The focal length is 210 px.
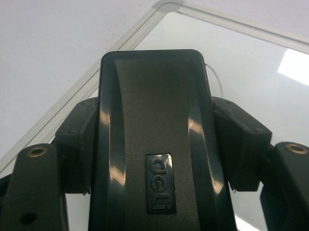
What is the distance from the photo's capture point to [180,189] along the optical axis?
0.230ft

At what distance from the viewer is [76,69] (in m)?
0.182

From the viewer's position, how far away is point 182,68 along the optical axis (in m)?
0.089

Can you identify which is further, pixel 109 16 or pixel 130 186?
pixel 109 16

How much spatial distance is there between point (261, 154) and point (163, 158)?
0.105ft

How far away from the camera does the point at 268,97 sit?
156 millimetres

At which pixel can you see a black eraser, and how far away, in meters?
(154, 135), 0.078 meters

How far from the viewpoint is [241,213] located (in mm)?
119

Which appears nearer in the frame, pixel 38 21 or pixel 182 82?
pixel 182 82

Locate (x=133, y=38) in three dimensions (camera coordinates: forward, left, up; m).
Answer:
(0.186, 0.019, 0.069)

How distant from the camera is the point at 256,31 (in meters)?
0.188

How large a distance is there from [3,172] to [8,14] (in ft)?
0.635

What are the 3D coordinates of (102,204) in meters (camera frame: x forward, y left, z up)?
(0.068, 0.017, -0.029)

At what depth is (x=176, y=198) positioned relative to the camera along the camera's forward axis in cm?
6.9

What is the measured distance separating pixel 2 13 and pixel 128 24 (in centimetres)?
15.2

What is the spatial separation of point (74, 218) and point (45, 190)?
0.263 feet

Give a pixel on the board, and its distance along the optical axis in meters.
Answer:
[248, 67], 0.170 meters

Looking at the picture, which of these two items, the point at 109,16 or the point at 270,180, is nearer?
the point at 270,180

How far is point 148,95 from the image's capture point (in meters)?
0.083
